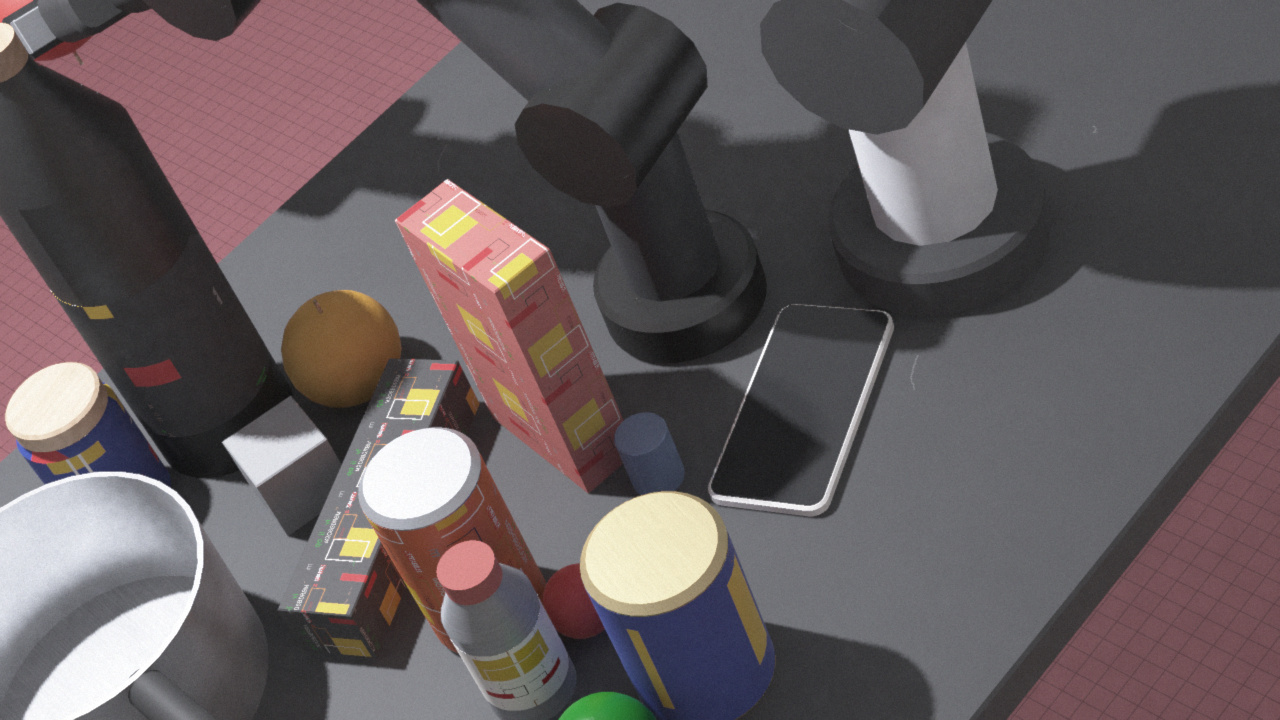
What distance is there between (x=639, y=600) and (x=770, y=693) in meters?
0.117

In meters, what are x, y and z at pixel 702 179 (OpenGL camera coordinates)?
(0.039, 0.114, -1.389)

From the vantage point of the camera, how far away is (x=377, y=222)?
1447 millimetres

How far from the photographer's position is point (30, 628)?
1.267 m

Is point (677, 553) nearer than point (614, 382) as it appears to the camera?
Yes

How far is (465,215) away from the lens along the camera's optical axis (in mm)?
1166

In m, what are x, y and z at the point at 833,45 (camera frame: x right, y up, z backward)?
(0.100, 0.162, -1.131)

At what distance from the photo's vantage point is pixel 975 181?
1.228 m

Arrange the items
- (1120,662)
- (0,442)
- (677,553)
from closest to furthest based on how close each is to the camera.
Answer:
(677,553) → (1120,662) → (0,442)

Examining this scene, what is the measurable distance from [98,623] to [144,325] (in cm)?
17.9

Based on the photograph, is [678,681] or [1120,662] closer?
[678,681]

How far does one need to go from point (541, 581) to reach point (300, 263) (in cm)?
35.6

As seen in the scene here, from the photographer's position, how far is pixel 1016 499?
1.157m

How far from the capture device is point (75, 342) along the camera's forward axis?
2.943 m

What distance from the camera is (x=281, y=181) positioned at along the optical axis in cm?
305.2

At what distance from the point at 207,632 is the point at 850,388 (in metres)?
0.375

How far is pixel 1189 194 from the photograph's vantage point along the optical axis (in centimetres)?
126.7
